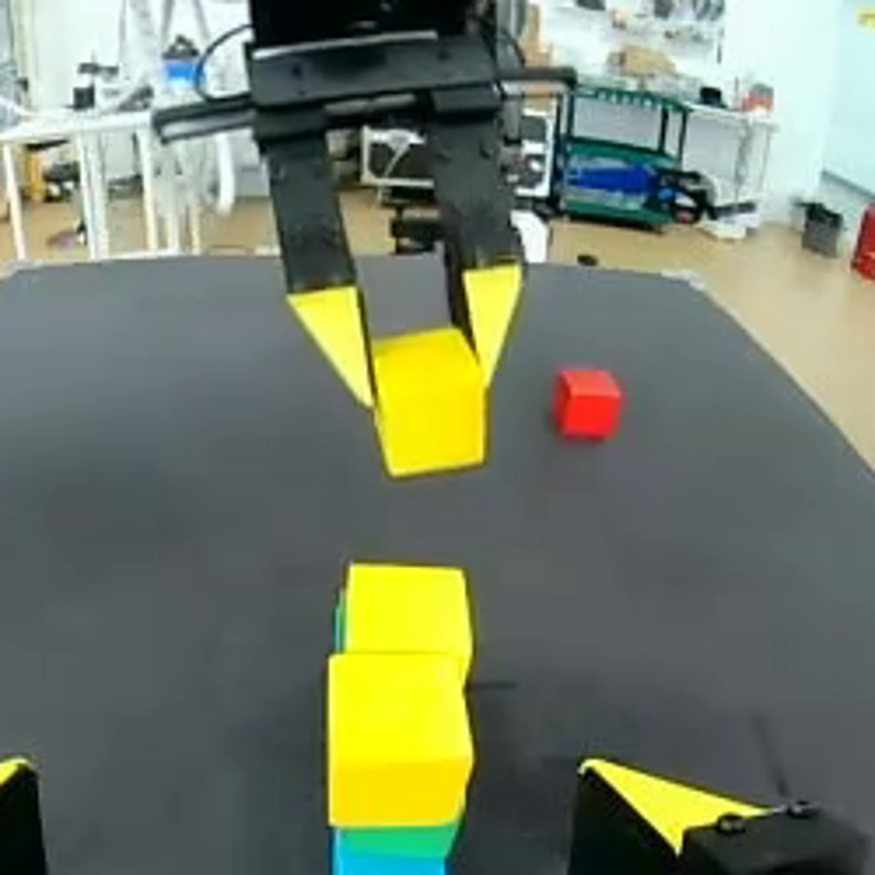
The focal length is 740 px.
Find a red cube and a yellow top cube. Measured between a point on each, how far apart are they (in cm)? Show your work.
Red cube: pixel (586, 400), depth ≈ 40.2 cm
Yellow top cube: pixel (400, 610), depth ≈ 18.1 cm
Offset in the image plane ≈ 15.5 cm
Depth offset = 40.2 - 18.1 = 22.1 cm
Distance = √(offset in the image plane² + depth offset²) = √(15.5² + 22.1²) = 27.0 cm
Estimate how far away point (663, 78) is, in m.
3.520
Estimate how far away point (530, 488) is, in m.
0.374
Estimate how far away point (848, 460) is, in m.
0.402
